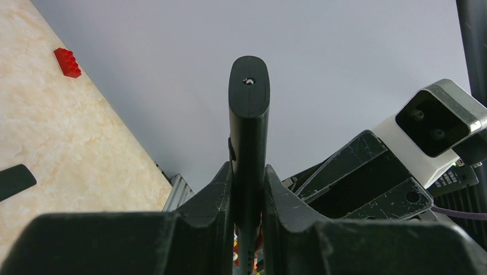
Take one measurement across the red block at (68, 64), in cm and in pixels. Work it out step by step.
Actual span ≈ 7.1 cm
Endpoints: (61, 48), (74, 77)
Apparent span = √((74 − 61)² + (77 − 48)²) = 32 px
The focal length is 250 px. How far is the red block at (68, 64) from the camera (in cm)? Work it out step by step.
Depth = focal length × actual span ÷ apparent span = 250 × 7.1 ÷ 32 = 55.5 cm
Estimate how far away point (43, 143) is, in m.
0.446
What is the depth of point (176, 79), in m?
0.722
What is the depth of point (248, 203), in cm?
11.4
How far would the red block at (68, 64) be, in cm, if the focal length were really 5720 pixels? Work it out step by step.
Depth = focal length × actual span ÷ apparent span = 5720 × 7.1 ÷ 32 = 1269.1 cm
